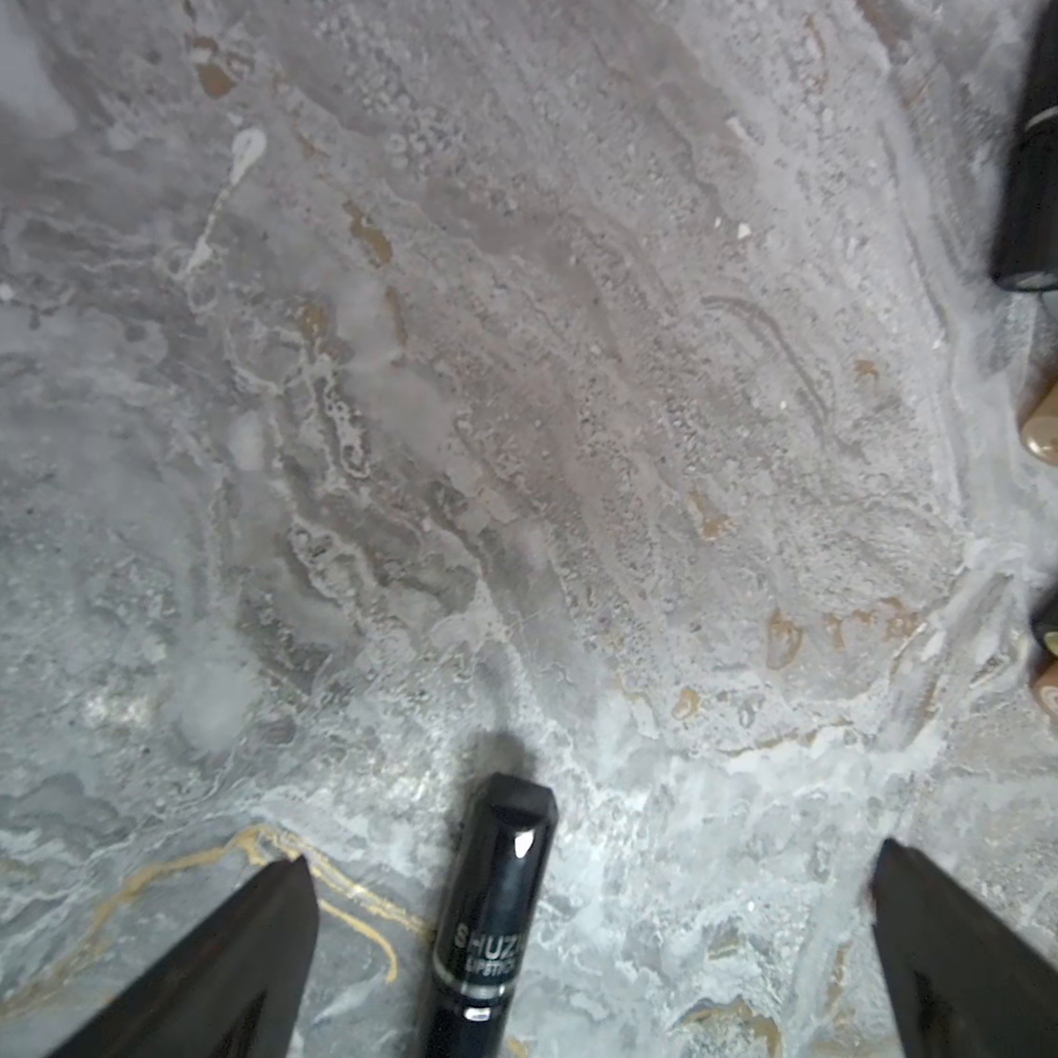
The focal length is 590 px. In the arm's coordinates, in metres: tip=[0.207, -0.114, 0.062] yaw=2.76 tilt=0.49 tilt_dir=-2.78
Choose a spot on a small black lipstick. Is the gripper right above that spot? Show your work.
Small black lipstick: pixel (497, 868)
Where the gripper would land: (515, 739)
Gap right in the picture ≈ -0.009 m
Gap up in the picture ≈ -0.019 m
Picture right, in the arm's axes = (cos(yaw), sin(yaw)) = (cos(2.76), sin(2.76)) = (-0.928, 0.372)
Picture up, in the arm's axes = (-sin(yaw), cos(yaw)) = (-0.372, -0.928)
Move = gap right · picture right + gap up · picture up = -0.009 · (-0.928, 0.372) + (-0.019) · (-0.372, -0.928) = (0.015, 0.014) m
Target = tip + move = (0.207, -0.114) + (0.015, 0.014) = (0.222, -0.100) m
Length of the move = √(0.015² + 0.014²) = 0.021 m
Lined up (within 0.02 m)? 0.021 ≥ 0.02, so no
